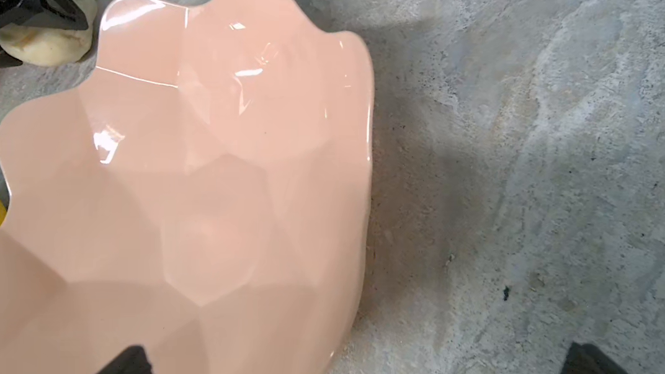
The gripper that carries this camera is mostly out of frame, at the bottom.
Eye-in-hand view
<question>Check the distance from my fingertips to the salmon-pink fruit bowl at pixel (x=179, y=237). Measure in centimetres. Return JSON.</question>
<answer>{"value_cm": 19.0}</answer>
